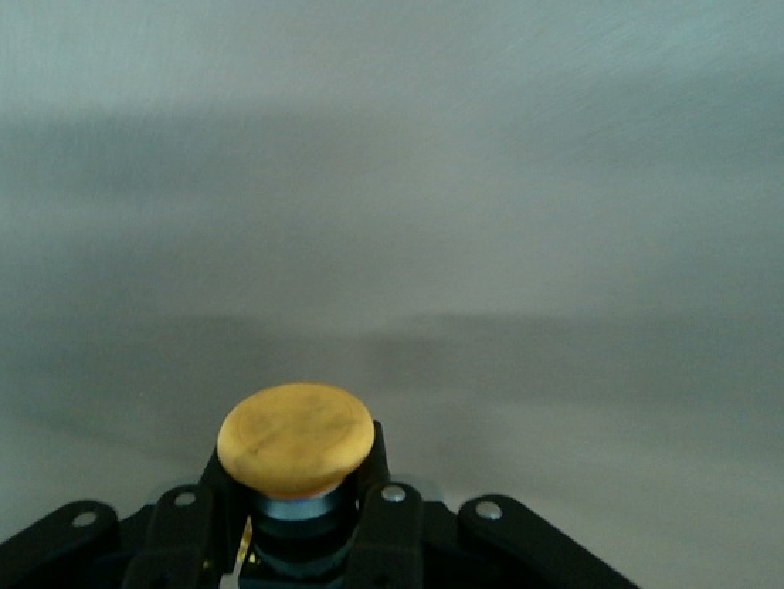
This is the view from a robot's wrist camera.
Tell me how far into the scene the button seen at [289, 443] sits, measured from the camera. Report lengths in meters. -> The depth is 0.130 m.
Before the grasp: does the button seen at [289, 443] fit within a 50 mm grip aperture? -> yes
